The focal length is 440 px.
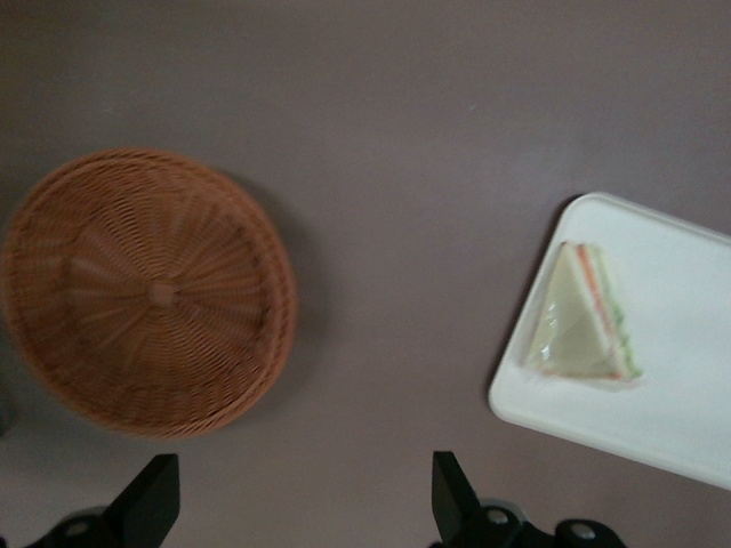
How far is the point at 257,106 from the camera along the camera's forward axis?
0.451 meters

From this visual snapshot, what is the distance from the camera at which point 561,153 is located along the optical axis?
1.501 feet

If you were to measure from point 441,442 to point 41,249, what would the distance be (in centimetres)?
47.3

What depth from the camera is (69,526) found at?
0.096 metres

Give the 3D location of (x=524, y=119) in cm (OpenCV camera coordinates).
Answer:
(16.0, -16.5, 45.2)

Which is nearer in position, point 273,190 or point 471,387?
point 273,190

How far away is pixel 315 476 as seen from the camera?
0.518 meters

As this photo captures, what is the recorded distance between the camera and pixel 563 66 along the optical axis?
0.444 metres

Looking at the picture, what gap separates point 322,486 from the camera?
52.0cm

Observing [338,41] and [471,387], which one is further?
[471,387]

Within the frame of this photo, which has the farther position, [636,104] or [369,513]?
[369,513]

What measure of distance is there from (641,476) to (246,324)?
1.602 feet

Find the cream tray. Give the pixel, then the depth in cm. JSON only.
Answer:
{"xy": [676, 388], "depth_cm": 49.8}

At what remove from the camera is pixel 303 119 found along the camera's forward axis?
0.453m

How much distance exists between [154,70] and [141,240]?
0.173 meters

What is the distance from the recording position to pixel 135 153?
420mm

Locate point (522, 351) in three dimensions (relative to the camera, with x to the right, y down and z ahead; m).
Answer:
(0.171, 0.079, 0.490)

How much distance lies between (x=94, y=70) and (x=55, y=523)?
1.706ft

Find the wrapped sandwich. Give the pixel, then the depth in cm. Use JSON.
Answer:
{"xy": [583, 321], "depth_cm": 48.4}

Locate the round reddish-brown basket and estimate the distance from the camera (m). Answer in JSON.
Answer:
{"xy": [150, 290], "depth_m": 0.469}
